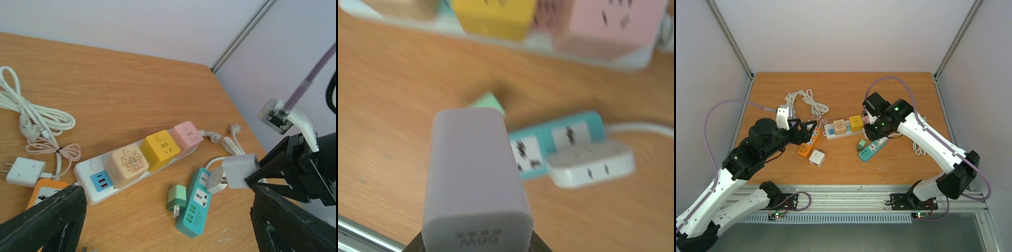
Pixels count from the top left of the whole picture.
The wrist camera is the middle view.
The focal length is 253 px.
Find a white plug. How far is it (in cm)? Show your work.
Position in the image: (590, 163)
Opposite edges: (548, 172), (633, 152)
Apparent size = sqrt((633 - 548)^2 + (172 - 152)^2) = 87 px
Actual size: about 6.5 cm
Distance from the camera = focal length * actual size / apparent size = 253 * 6.5 / 87 = 18.9 cm
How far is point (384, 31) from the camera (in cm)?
26.9
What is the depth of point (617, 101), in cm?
26.3
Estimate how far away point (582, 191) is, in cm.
28.3
